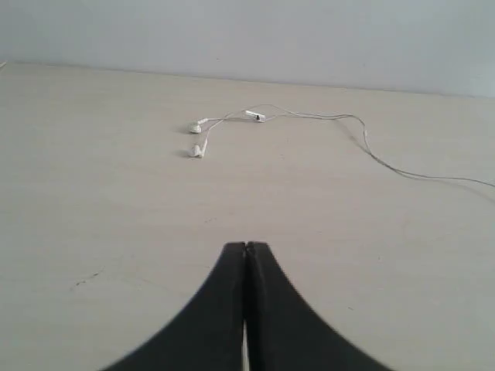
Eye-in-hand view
<question>How far are the pincers' tips from the earbuds at x=195, y=151? Tell me briefly.</question>
<answer>Looks like 36.2 centimeters.</answer>
